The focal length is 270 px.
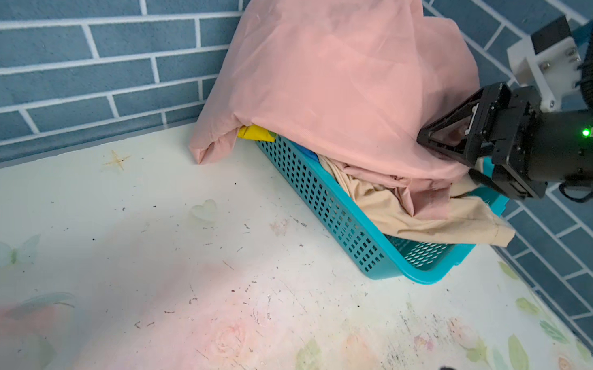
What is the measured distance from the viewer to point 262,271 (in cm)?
33.7

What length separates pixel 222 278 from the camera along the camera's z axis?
0.320 meters

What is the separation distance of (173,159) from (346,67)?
262 mm

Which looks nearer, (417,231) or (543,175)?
(543,175)

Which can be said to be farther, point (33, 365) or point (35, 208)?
point (35, 208)

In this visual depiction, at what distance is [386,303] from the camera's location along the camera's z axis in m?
0.350

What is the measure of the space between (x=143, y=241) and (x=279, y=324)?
0.187m

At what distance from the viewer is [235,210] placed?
0.378m

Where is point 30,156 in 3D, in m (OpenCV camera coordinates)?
(-0.332, -0.032, 0.355)

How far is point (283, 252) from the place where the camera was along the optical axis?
1.176ft

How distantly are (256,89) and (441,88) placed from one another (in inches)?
8.17

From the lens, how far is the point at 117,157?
15.03 inches

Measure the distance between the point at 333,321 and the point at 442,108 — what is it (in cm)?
26.8

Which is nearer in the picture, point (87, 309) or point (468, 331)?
point (87, 309)

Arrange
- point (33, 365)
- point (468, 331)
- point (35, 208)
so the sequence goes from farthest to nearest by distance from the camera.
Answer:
point (468, 331), point (35, 208), point (33, 365)

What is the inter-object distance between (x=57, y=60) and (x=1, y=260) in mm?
210

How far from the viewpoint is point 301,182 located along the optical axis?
38.3 cm

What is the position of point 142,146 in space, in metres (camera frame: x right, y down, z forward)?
(-0.218, -0.049, 0.402)

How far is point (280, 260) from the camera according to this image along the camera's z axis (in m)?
0.351

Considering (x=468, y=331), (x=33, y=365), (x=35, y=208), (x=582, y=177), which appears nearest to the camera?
(x=582, y=177)

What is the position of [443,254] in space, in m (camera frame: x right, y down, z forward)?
(0.163, 0.074, 0.290)

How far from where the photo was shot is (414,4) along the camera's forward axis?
342mm

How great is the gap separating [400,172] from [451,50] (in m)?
0.152
